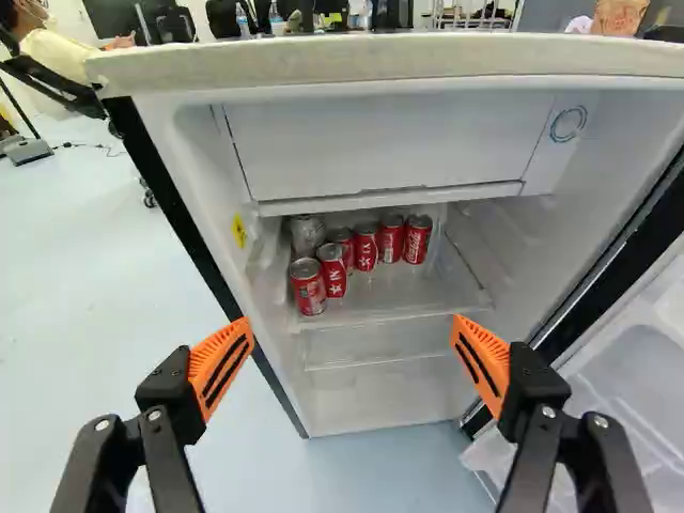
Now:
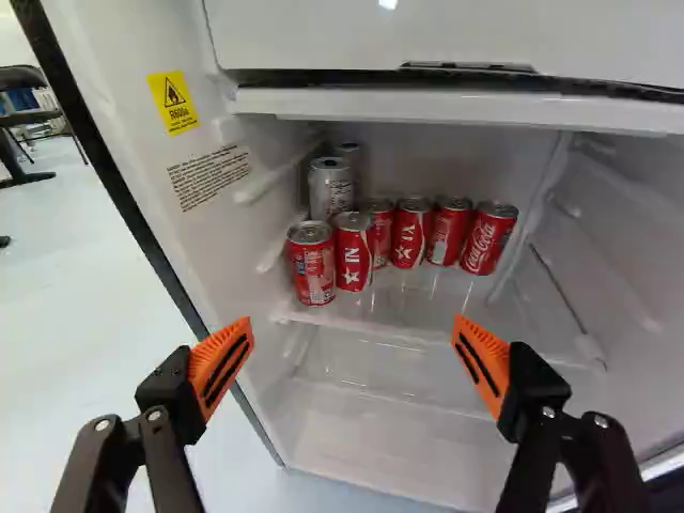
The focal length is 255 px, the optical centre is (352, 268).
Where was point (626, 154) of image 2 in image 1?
hidden
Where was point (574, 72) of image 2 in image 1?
[443, 184]
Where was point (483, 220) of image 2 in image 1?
[412, 230]
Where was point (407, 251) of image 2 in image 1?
[367, 260]
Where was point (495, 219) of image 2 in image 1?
[419, 229]
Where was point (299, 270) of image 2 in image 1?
[303, 295]
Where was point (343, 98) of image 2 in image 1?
[329, 204]
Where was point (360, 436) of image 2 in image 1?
[358, 396]
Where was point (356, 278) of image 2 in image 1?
[339, 288]
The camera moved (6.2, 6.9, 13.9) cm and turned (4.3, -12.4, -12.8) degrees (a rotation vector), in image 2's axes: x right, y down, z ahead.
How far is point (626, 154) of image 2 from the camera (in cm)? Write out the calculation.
In image 1: hidden, so can't triangulate
Depth by eye ≈ 27.6 cm
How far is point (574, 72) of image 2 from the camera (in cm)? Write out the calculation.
In image 1: (443, 184)
Lens distortion: too large to triangulate
Depth by eye ≈ 14.2 cm
